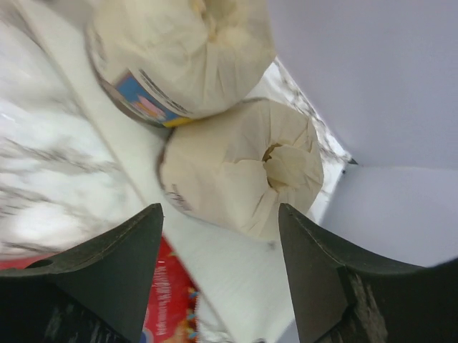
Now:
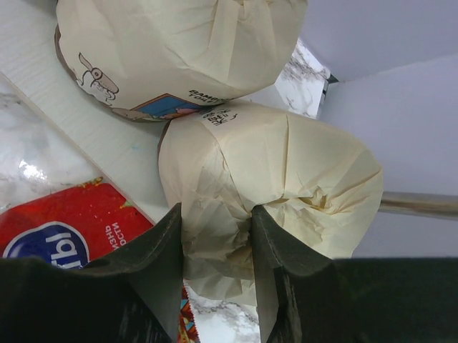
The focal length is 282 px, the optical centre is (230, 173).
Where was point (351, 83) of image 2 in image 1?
[368, 169]
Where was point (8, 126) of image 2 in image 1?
[106, 184]
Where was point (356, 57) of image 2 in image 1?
[375, 151]
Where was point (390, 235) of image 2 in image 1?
hidden
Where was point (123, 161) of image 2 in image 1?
[178, 226]
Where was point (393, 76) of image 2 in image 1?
[404, 173]
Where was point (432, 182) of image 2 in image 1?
hidden
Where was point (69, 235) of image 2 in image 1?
hidden
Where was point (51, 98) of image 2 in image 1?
[144, 182]
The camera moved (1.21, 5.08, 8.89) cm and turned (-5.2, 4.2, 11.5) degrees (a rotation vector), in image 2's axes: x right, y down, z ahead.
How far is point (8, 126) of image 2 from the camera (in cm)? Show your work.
Match in image 1: (106, 184)
Lens distortion: small
Corrected for the turn = (106, 184) rotated by (5.2, -4.2, -11.5) degrees = (83, 186)
Parallax in x = 83 - 8 = 75 px
Pixels from centre = 83 - 230 = -147 px
Depth = (focal length * move right - pixels from centre * move ahead) / parallax = (282 * 1.21 - (-147) * 8.89) / 75 = (341.22 - (-1306.83)) / 75 = 1648.05 / 75 = 22.0 cm
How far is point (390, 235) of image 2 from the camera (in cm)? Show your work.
Match in image 1: hidden, so can't triangulate
Depth by eye ~ 38.2 cm
